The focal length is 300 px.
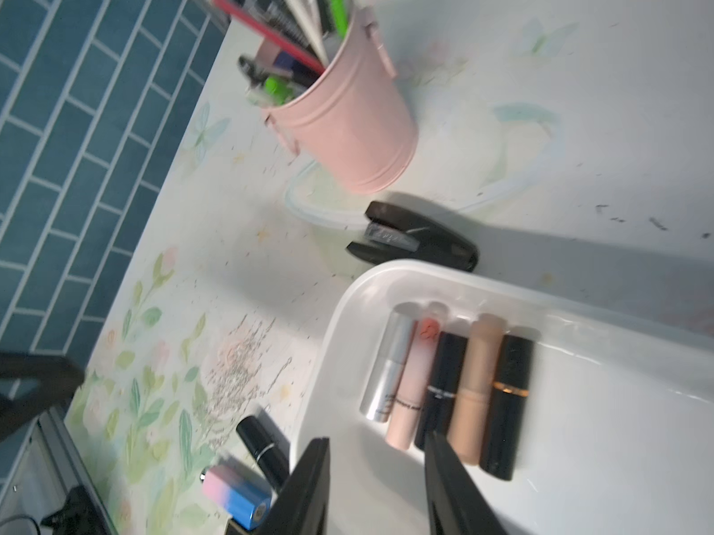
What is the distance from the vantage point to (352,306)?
0.208 meters

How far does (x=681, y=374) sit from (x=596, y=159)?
0.138 m

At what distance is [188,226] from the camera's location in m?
0.460

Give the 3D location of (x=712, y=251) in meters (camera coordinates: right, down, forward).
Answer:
(0.205, -0.009, 0.165)

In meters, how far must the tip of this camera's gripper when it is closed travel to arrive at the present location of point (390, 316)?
0.136

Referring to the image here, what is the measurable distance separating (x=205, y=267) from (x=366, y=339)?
0.919 feet

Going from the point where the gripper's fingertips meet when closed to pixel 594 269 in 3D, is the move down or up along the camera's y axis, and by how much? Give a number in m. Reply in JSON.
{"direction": "up", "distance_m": 0.052}

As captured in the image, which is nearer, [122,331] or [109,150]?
[122,331]

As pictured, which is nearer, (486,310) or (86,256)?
(486,310)

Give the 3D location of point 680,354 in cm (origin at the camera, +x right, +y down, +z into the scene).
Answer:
(14.7, 3.7, 12.9)

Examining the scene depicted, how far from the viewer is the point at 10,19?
0.420 meters

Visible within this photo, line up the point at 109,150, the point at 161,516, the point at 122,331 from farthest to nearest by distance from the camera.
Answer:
the point at 109,150, the point at 122,331, the point at 161,516

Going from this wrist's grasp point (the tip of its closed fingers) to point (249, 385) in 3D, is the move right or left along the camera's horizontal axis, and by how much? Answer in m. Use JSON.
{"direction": "left", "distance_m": 0.116}

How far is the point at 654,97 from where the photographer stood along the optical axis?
7.90 inches

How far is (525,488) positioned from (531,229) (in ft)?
0.526

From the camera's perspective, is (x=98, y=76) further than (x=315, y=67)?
Yes

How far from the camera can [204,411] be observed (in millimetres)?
341

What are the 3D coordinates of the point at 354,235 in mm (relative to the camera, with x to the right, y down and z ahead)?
(-1, -29, 299)

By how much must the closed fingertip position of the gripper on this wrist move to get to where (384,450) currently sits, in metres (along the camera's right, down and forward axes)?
(0.017, 0.079, 0.136)

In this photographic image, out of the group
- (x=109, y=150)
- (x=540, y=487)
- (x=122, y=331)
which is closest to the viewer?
(x=540, y=487)

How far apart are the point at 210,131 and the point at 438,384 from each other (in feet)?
1.655

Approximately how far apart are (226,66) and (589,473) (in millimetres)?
676

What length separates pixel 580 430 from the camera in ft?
0.568

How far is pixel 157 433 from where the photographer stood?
374 mm

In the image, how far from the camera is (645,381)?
162 mm

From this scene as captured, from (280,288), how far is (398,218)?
0.511 ft

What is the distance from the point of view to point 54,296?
524 mm
